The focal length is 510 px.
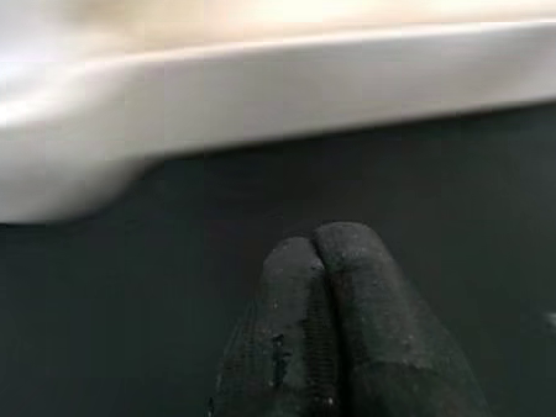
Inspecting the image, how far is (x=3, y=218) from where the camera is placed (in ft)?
0.520

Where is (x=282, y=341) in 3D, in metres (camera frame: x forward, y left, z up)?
(0.064, -0.001, -0.017)

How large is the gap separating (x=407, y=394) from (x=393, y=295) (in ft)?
0.050

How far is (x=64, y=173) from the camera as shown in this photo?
0.157m

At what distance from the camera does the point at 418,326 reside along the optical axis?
66 mm

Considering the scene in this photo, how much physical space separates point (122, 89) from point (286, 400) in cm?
11.0

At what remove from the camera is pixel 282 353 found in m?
0.062

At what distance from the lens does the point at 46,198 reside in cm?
16.0

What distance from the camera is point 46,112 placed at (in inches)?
5.50

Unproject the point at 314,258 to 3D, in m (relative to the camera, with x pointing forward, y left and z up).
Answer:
(0.080, -0.006, -0.008)

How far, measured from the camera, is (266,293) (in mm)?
73

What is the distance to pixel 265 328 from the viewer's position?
0.066 metres

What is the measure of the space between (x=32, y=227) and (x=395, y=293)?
13.1cm

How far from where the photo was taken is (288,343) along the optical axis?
6.3cm

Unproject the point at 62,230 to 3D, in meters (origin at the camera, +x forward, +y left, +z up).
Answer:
(0.162, 0.068, -0.007)

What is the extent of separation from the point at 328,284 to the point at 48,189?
116mm

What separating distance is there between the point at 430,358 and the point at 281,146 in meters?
0.135
